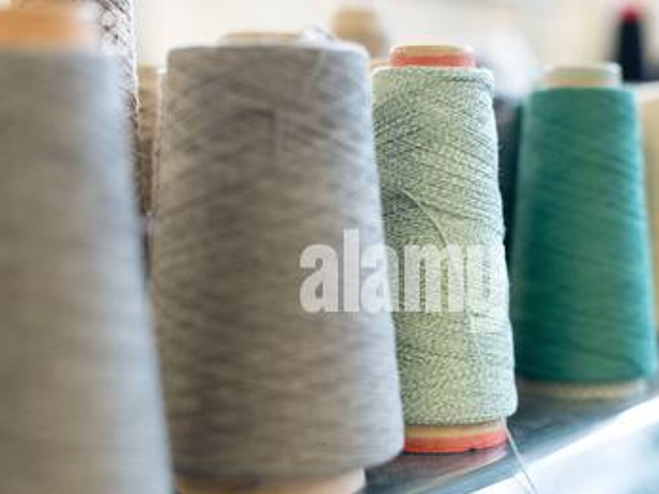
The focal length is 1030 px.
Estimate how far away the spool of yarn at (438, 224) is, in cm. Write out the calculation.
Opposite edges: (430, 45), (461, 452)
True size: about 22.3 cm
Apparent size = sqrt((461 - 430)^2 + (452 - 45)^2) = 408 px
Distance from the camera = focal length * true size / apparent size = 1030 * 22.3 / 408 = 56.3 cm
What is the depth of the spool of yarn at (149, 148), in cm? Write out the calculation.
Opposite edges: (150, 65), (150, 213)
True size: about 9.3 cm
Apparent size = 213 - 65 = 148 px
Distance from the camera = focal length * true size / apparent size = 1030 * 9.3 / 148 = 64.7 cm
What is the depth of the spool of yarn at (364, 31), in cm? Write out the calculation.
Opposite edges: (333, 14), (390, 48)
True size: about 6.5 cm
Apparent size = sqrt((390 - 333)^2 + (48 - 14)^2) = 66 px
Distance from the camera = focal length * true size / apparent size = 1030 * 6.5 / 66 = 101.4 cm
